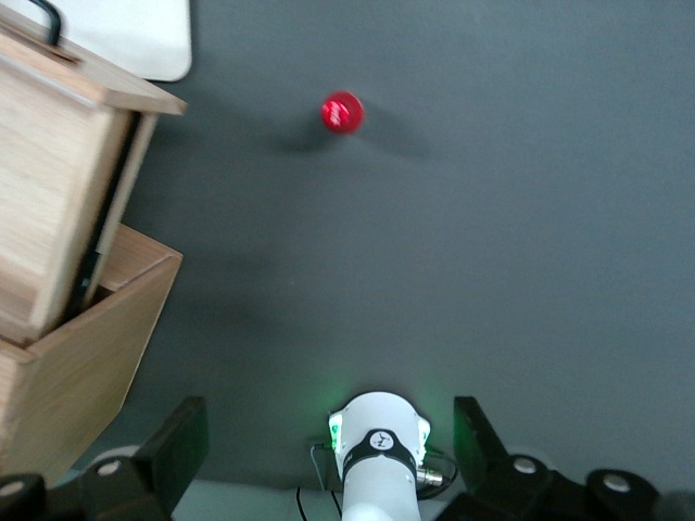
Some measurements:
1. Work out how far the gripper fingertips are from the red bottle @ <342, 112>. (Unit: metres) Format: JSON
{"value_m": 0.356}
